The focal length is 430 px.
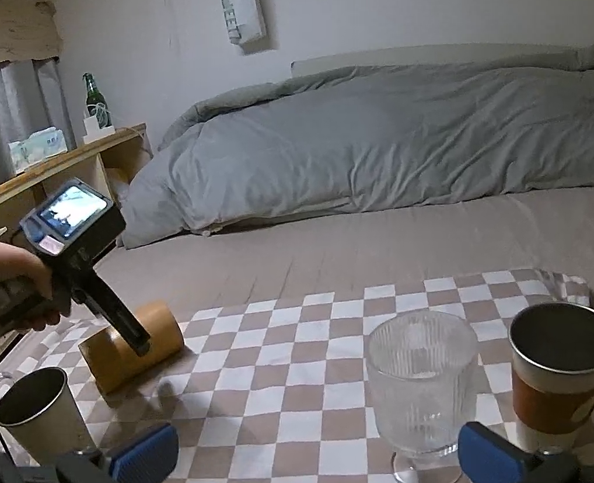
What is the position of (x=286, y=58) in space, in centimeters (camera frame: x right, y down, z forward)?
(-4.1, -63.0, 139.0)

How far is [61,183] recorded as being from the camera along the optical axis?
1.247m

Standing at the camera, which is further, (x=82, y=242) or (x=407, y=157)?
(x=407, y=157)

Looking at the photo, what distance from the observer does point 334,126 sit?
1163mm

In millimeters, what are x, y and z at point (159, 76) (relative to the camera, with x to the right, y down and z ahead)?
(-500, -615, 1448)

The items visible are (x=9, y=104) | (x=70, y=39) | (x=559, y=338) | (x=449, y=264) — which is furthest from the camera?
(x=70, y=39)

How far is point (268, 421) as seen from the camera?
0.381 m

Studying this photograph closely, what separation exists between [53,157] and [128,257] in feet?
1.190

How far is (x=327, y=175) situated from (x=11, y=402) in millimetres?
907

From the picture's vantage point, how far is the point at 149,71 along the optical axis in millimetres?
1444

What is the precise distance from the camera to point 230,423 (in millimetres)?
390

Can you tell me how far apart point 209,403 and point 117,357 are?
0.135 metres

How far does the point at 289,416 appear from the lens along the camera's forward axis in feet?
1.254

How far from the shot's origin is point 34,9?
1.267m

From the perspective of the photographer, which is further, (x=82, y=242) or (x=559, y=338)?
(x=82, y=242)

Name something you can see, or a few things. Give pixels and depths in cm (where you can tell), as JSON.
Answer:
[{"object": "grey duvet", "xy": [430, 139], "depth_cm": 109.4}, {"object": "brown sleeve", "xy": [555, 407], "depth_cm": 23.7}, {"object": "metal cup", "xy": [40, 414], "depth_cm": 29.5}, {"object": "ribbed glass goblet", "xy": [420, 398]}]

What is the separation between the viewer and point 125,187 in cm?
145.1

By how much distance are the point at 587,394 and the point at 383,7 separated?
4.548ft
